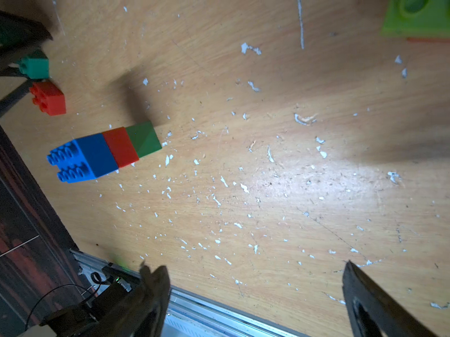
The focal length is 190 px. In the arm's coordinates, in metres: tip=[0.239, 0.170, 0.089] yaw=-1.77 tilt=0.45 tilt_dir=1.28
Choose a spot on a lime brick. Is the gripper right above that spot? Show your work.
Lime brick: at (437, 17)
Going straight down, the gripper lands at: (295, 191)
Error right in the picture ≈ 0.052 m
Error up in the picture ≈ 0.103 m
Picture right, in the arm's axes = (cos(yaw), sin(yaw)) = (cos(-1.77), sin(-1.77)) = (-0.198, -0.980)
Picture up, in the arm's axes = (-sin(yaw), cos(yaw)) = (0.980, -0.198)
Move = error right · picture right + error up · picture up = 0.052 · (-0.198, -0.980) + 0.103 · (0.980, -0.198) = (0.091, -0.071) m
Goal = tip + move = (0.239, 0.170) + (0.091, -0.071) = (0.330, 0.099) m
Distance to move = √(0.091² + (-0.071)²) = 0.115 m
Lined up (within 0.02 m)? 0.115 ≥ 0.02, so no
